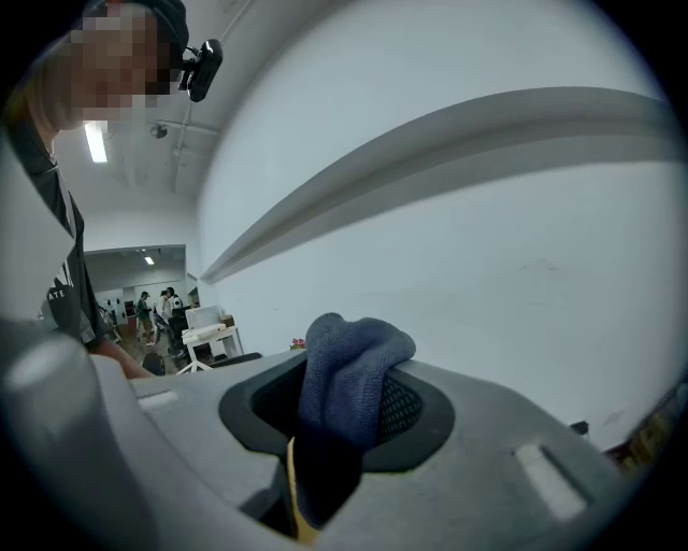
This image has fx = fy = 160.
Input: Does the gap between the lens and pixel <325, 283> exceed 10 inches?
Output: yep
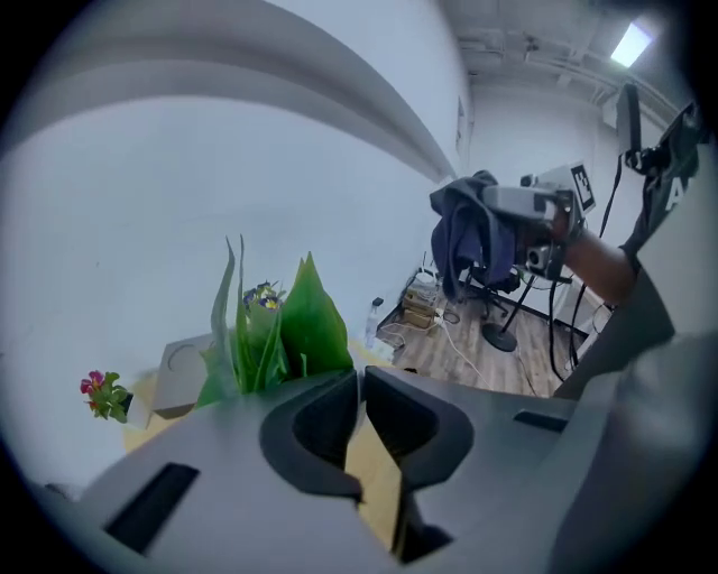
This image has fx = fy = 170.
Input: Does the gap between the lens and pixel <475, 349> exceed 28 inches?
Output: yep
